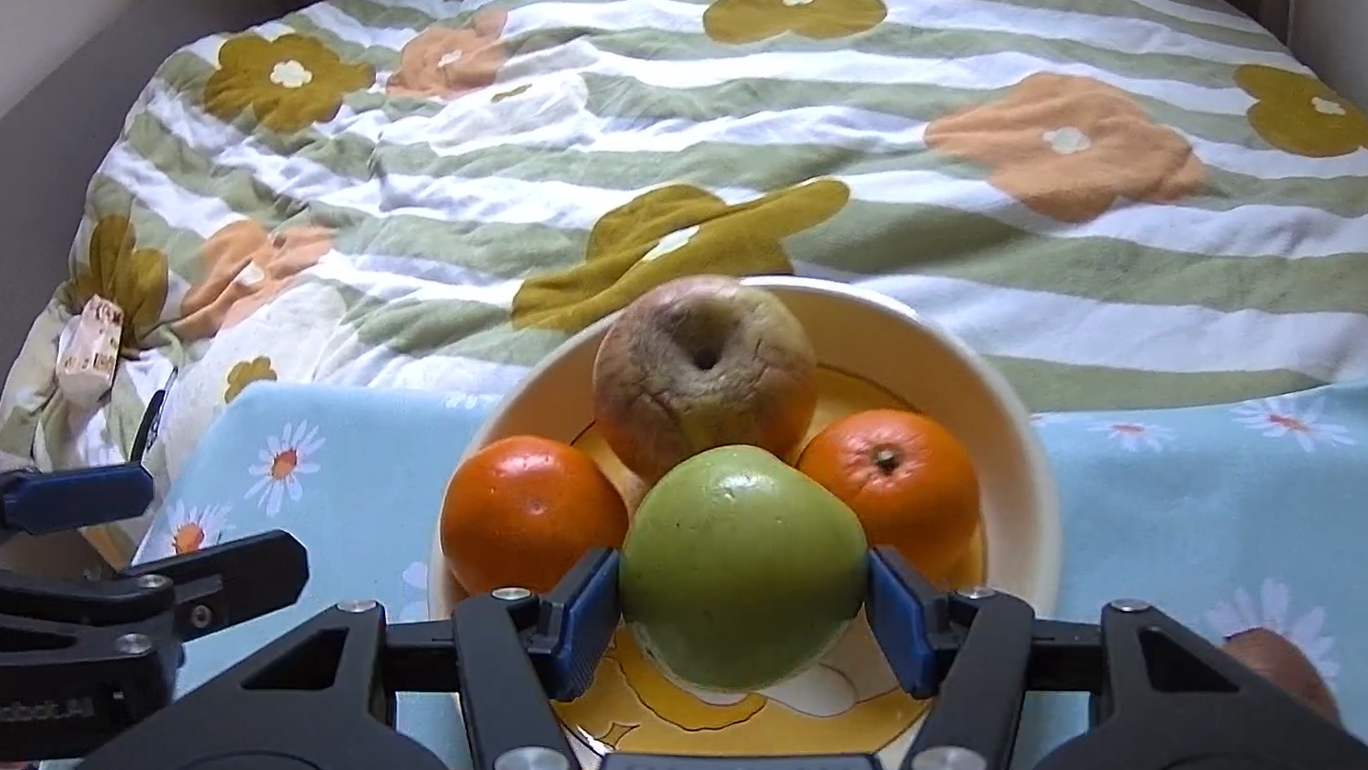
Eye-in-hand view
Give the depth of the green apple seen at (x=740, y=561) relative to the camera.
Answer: 120 mm
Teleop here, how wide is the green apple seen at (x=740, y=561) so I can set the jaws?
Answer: 44 mm
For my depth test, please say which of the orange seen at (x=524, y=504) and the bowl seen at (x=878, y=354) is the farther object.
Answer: The bowl
